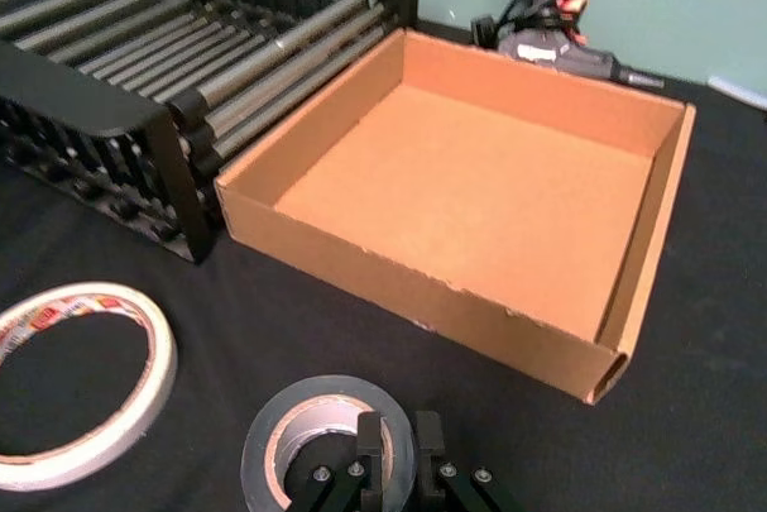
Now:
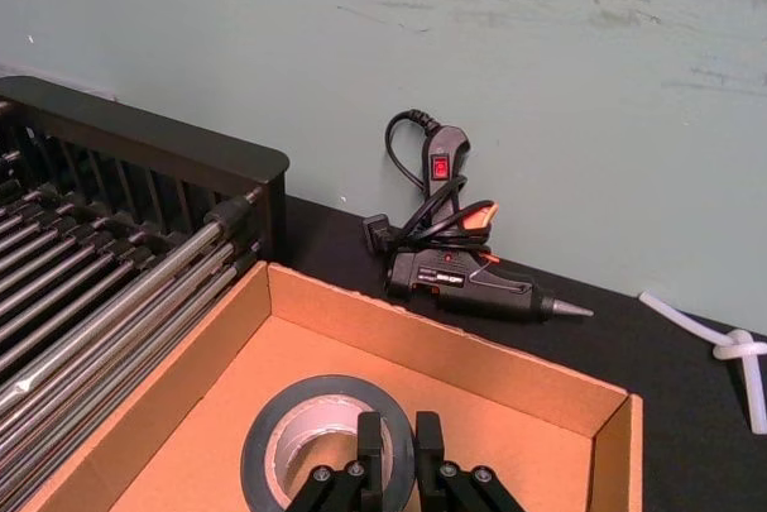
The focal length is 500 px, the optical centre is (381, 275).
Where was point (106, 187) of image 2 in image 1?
out of view
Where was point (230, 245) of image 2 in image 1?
[380, 7]
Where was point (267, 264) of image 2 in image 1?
[404, 33]
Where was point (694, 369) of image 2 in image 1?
[748, 129]
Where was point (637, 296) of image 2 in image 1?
[706, 82]
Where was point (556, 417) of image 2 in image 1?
[624, 144]
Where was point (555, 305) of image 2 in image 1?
[631, 76]
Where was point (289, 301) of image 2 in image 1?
[418, 66]
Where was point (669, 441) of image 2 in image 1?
[715, 166]
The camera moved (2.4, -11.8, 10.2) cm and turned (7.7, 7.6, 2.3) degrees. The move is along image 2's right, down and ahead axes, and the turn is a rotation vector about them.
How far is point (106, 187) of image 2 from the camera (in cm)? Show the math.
Same point in image 1: out of view, so can't triangulate
Depth by eye ≈ 31.4 cm
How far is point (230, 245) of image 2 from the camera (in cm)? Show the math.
Same point in image 1: (380, 7)
Lens distortion: small
Without the rotation = (380, 7) rotated by (-7.7, -7.6, -2.3) degrees = (306, 88)
Shift in y = 88 - 245 = -157 px
Pixels from centre = 88 - 275 = -187 px
Depth = (focal length · move down - pixels from centre · move ahead) / shift = (500 · (-11.8) - (-187) · 10.2) / (-157) = (-5900 - (-1907.4)) / (-157) = -3992.6 / (-157) = 25.4 cm
